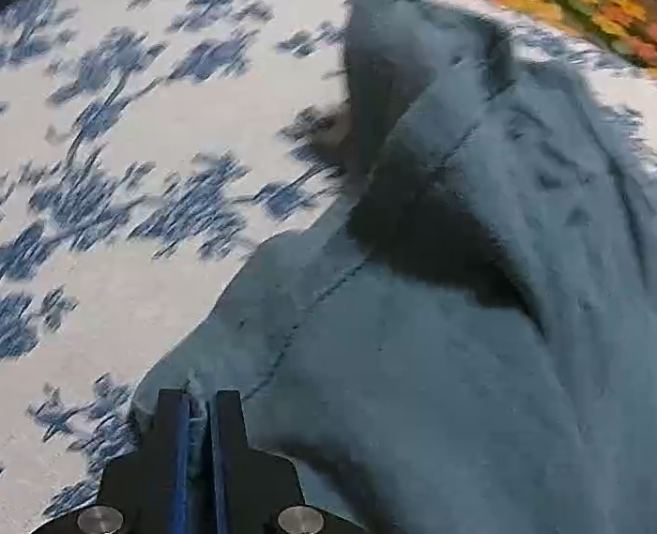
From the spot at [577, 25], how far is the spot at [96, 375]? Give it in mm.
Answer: Roughly 987 millimetres in a straight line.
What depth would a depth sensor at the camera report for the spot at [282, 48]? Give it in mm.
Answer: That's 197 millimetres.
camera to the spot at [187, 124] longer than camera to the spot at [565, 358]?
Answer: Yes.
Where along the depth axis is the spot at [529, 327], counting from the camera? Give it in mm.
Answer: I'd estimate 129 millimetres.
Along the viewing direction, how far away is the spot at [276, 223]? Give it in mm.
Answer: 144 millimetres, roughly.
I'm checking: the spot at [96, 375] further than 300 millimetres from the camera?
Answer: No.
